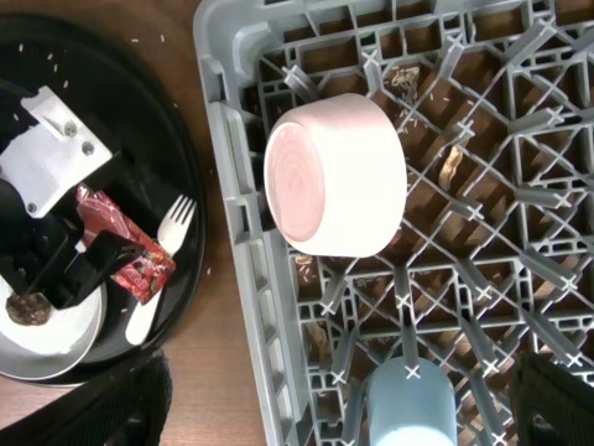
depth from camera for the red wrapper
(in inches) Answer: 14.6 in
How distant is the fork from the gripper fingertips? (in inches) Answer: 12.6 in
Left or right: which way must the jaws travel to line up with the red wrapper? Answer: left
